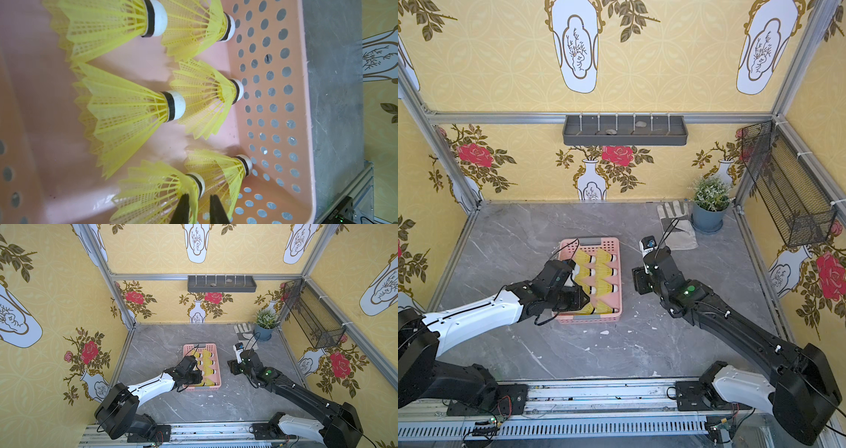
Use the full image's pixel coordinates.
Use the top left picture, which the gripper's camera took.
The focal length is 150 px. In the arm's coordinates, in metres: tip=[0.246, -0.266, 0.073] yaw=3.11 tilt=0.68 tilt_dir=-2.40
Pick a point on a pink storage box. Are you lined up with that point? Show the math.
Pink storage box: pixel (271, 86)
Spot straight below the gripper: (195, 201)
Offset right in the picture ≈ 0.089 m
Offset up in the picture ≈ 0.079 m
Picture right, in the arm's axes = (cos(yaw), sin(yaw)) = (cos(3.11), sin(3.11)) = (-1.000, 0.032)
Picture up, in the arm's axes = (-sin(yaw), cos(yaw)) = (-0.032, -1.000)
Move = offset right × picture right + offset up × picture up = 0.089 × (-1.000, 0.032) + 0.079 × (-0.032, -1.000) = (-0.092, -0.076) m
Target = tip + move = (0.246, -0.266) + (-0.092, -0.076) = (0.154, -0.342) m
Length of the move = √((-0.092)² + (-0.076)²) = 0.119 m
Lined up (within 0.02 m)? 0.119 ≥ 0.02, so no
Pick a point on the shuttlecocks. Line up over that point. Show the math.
Shuttlecocks: pixel (121, 119)
Spot straight below the gripper: (195, 201)
Offset right in the picture ≈ -0.042 m
Offset up in the picture ≈ 0.051 m
Picture right, in the arm's axes = (cos(yaw), sin(yaw)) = (cos(3.11), sin(3.11)) = (-1.000, 0.032)
Picture up, in the arm's axes = (-sin(yaw), cos(yaw)) = (-0.032, -1.000)
Move = offset right × picture right + offset up × picture up = -0.042 × (-1.000, 0.032) + 0.051 × (-0.032, -1.000) = (0.040, -0.052) m
Target = tip + move = (0.246, -0.266) + (0.040, -0.052) = (0.286, -0.318) m
Length of the move = √(0.040² + (-0.052)²) = 0.066 m
Lined up already (within 0.02 m)? 0.066 ≥ 0.02, so no
